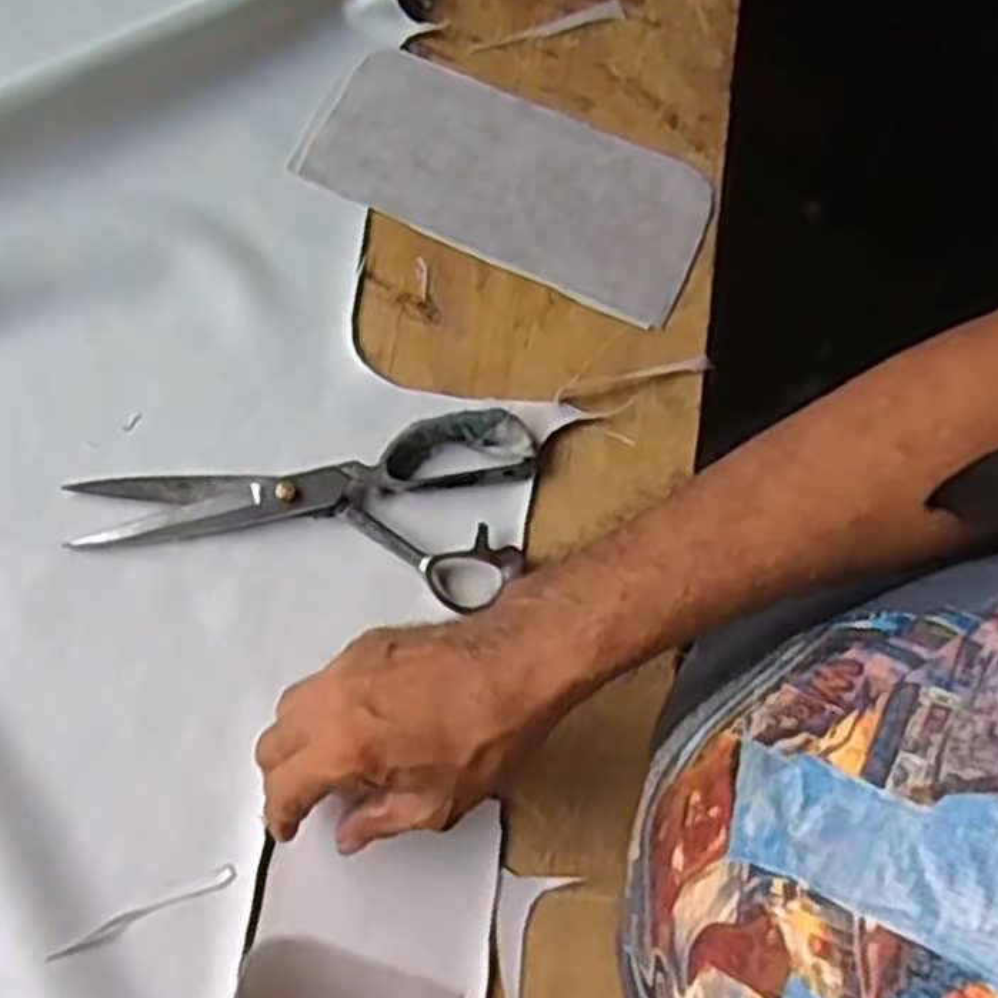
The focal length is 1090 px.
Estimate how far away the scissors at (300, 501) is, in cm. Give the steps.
Edge pixels: (67, 547), (536, 459)
Real size across the line of sight ≈ 25.2 cm
Size in the image = √((536 - 67)² + (547 - 459)²) = 477 px
Depth = focal length × real size / size in the image = 1090 × 25.2 / 477 = 57.6 cm
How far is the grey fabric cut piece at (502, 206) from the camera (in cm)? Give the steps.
Edge pixels: (327, 103), (696, 260)
Real size across the line of sight ≈ 23.4 cm
Size in the image = √((696 - 327)² + (260 - 103)²) = 401 px
Depth = focal length × real size / size in the image = 1090 × 23.4 / 401 = 63.6 cm
